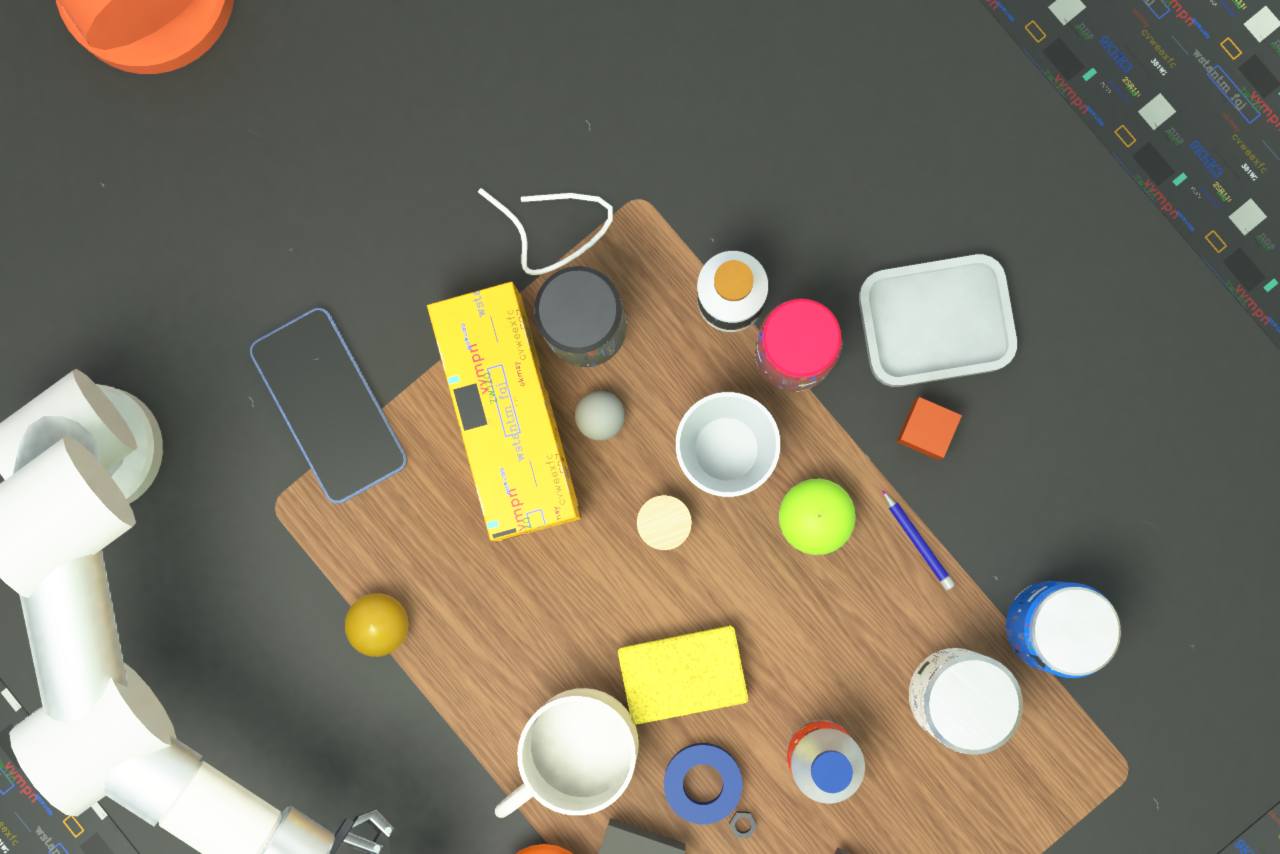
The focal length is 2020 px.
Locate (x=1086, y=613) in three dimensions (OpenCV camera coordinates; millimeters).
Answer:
(331, 138, 1496)

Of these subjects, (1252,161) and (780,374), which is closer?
(780,374)

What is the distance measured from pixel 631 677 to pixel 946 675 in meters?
0.249

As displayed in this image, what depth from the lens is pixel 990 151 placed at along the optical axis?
163.4cm

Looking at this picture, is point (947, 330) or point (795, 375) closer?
point (795, 375)

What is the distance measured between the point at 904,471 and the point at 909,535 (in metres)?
0.052

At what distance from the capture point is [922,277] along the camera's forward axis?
162.6 centimetres

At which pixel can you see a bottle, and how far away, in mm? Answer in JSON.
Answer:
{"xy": [732, 291], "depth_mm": 1517}

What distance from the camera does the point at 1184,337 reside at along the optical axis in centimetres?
162.1

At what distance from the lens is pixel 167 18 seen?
157.3cm

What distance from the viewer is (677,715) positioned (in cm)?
158.2

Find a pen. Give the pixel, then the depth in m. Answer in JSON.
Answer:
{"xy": [919, 542], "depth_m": 1.607}

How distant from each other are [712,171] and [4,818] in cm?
119.3

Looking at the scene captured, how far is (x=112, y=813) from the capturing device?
63.74 inches

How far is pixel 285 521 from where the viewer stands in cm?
162.9

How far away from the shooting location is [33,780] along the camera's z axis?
1.372 m

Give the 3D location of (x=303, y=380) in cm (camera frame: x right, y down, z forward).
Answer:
(-27.2, -3.8, 162.8)

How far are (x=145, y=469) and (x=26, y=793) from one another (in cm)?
82.7

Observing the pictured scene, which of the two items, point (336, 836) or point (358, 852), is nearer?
point (336, 836)
